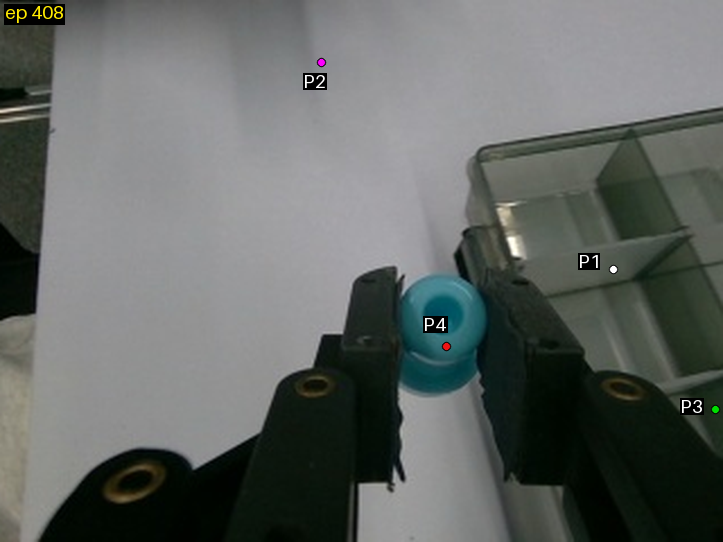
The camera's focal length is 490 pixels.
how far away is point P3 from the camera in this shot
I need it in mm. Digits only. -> 167
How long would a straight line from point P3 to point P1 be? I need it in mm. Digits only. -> 60
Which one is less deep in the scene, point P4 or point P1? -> point P4
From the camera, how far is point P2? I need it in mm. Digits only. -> 261
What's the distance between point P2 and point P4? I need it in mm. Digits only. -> 220
